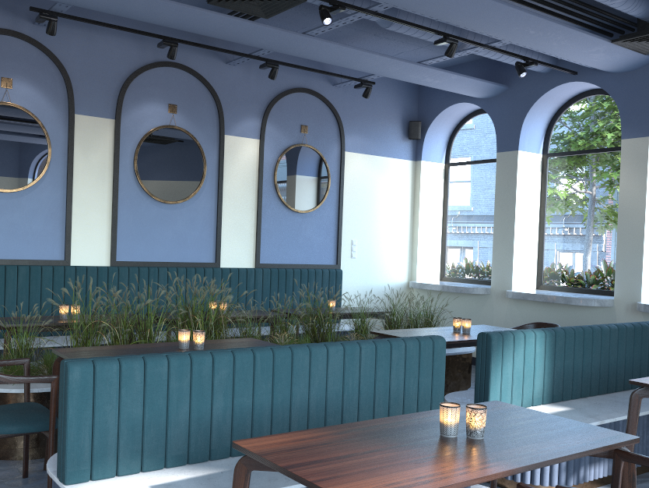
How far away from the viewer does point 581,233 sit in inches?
327

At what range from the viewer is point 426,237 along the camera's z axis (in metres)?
9.83

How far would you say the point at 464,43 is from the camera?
7.18 meters

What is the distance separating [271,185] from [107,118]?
212 cm

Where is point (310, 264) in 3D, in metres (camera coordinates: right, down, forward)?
(-0.18, 0.26, 8.70)

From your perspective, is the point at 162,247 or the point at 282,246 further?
the point at 282,246

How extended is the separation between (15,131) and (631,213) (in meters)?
6.24

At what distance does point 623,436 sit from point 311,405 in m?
1.43

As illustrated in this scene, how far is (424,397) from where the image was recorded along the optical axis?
395 cm

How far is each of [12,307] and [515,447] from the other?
5422mm

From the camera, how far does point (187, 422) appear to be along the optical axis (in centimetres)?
304

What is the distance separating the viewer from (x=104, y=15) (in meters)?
7.06

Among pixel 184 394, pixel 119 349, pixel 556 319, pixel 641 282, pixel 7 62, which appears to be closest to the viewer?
pixel 184 394

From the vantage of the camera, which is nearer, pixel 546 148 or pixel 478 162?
pixel 546 148

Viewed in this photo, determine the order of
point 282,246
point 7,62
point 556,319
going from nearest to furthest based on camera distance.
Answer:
point 7,62 < point 556,319 < point 282,246

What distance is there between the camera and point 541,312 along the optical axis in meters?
8.11

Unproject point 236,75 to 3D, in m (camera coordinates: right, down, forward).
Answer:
(-1.02, -1.96, 8.02)

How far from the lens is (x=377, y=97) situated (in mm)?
9355

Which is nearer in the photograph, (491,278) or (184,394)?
(184,394)

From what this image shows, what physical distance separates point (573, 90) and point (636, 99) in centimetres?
102

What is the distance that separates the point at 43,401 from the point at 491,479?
3213 millimetres

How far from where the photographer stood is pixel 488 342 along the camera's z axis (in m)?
4.32

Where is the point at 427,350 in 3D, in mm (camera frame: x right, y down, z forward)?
(587, 607, 3954)
